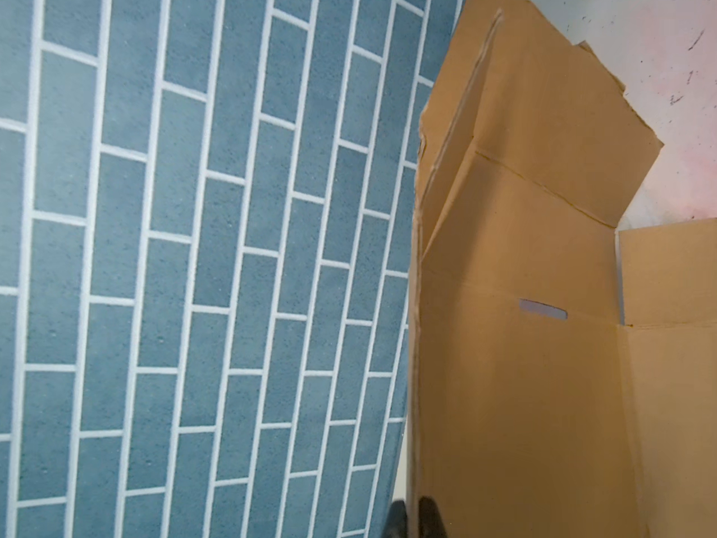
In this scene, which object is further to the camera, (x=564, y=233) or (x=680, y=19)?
(x=680, y=19)

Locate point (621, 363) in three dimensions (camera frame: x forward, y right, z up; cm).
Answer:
(17.5, 13.6, -4.6)

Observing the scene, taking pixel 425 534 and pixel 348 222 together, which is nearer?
pixel 425 534

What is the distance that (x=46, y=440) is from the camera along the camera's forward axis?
386 mm

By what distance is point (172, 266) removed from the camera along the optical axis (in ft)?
1.314

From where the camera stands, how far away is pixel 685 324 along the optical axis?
168 mm

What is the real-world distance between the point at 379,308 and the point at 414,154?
0.603ft

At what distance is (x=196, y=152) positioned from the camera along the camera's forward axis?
1.297 feet

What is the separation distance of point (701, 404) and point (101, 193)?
0.461 meters

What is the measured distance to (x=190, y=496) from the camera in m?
0.433

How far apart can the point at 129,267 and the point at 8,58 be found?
0.549 feet

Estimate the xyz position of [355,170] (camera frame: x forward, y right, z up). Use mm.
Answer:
(447, -1, 103)

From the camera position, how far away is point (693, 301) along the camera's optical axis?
0.550 feet

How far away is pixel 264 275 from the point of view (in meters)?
0.429

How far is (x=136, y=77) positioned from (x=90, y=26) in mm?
42

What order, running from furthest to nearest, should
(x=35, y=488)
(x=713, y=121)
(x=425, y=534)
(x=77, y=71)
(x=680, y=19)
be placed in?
(x=35, y=488), (x=77, y=71), (x=680, y=19), (x=713, y=121), (x=425, y=534)

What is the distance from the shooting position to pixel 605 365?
16.7 centimetres
